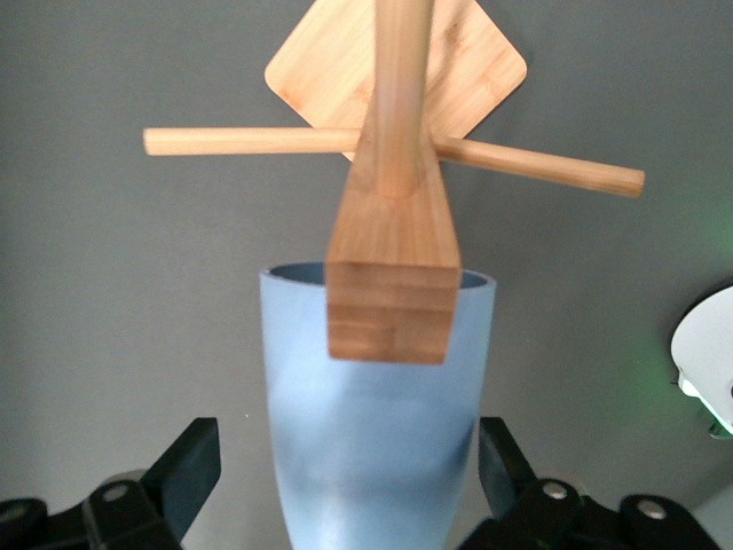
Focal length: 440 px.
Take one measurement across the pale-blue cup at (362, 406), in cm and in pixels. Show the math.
Actual span ≈ 6.5 cm
Endpoints: (268, 406), (478, 406)
Span in pixels = 478 - 268 = 210 px
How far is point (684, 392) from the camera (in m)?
0.52
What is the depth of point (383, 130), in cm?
9.7
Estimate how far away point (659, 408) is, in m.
0.56
